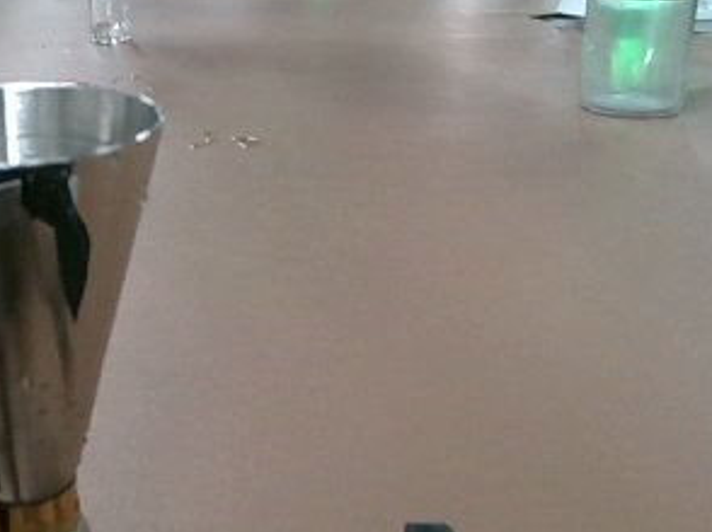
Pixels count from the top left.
[request] The surface at [630, 388] — depth? Report lengths in centimetres. Number only.
[reply] 30.6
[request] How far would I have to move to get from the surface at [325, 405] to the surface at [490, 73] in a straight line? Report lengths in centimetres. Number only.
[reply] 59.9
[request] Compute the depth of the surface at [379, 85] in camera coordinates. Report lengths in centimetres. Number only.
[reply] 77.1
